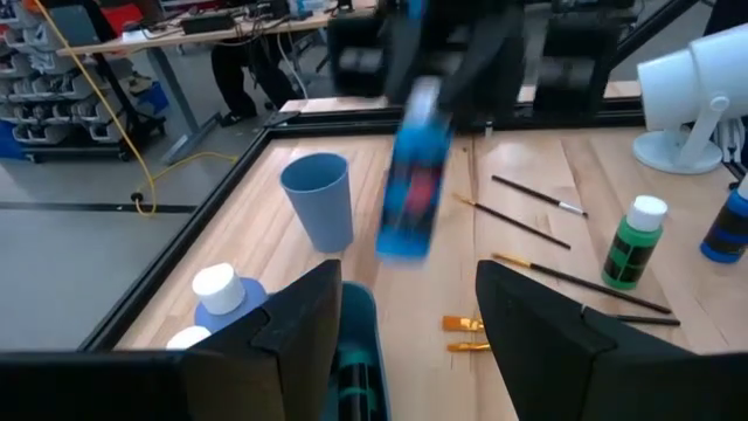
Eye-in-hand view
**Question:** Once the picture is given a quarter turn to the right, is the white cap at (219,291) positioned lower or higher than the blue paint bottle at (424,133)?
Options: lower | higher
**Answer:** higher

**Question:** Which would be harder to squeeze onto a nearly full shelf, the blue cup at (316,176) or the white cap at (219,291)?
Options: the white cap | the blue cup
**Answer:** the blue cup

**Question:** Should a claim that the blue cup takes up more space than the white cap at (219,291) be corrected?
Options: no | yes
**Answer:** no

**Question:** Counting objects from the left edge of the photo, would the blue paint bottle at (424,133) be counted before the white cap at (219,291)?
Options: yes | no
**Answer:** no

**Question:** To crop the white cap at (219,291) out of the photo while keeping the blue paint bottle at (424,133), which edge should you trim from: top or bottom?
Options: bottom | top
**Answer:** bottom

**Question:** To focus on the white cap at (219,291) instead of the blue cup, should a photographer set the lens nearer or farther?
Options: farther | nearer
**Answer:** nearer

